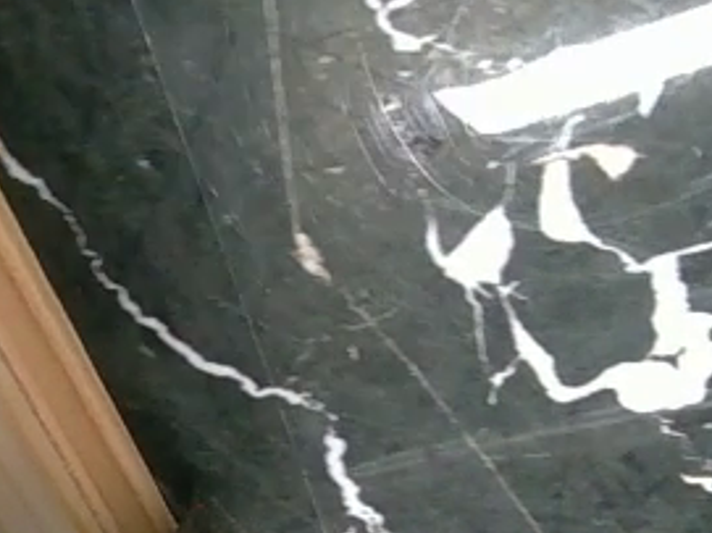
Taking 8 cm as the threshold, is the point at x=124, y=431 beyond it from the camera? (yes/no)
yes

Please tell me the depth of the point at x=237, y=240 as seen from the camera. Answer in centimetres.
Its depth is about 13.2 cm.

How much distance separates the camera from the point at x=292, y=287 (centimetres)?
Around 13.6 cm.

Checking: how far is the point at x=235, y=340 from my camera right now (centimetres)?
Maybe 13.8 cm.

